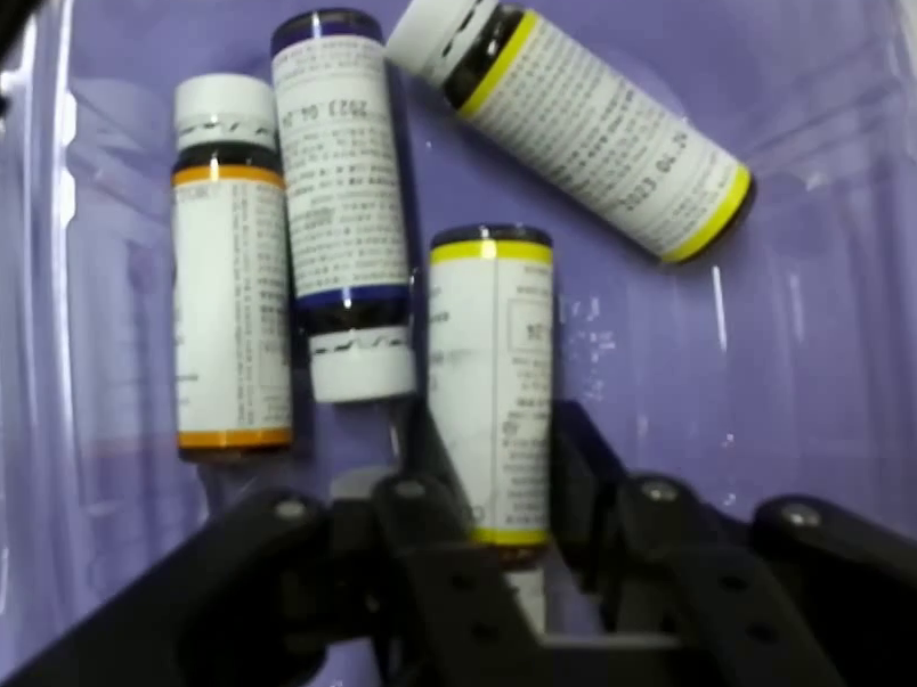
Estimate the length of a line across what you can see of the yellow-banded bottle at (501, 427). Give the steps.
Actual size: about 2.2 cm
Edges: (436, 426), (550, 428)
Apparent size = sqrt((550 - 436)^2 + (428 - 426)^2) = 114 px
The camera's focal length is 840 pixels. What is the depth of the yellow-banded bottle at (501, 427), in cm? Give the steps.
Depth = focal length * actual size / apparent size = 840 * 2.2 / 114 = 16.2 cm
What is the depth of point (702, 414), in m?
0.189
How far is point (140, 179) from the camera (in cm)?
19.5
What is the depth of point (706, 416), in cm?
18.9
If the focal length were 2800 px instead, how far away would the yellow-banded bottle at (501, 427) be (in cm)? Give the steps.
Depth = focal length * actual size / apparent size = 2800 * 2.2 / 114 = 54.0 cm
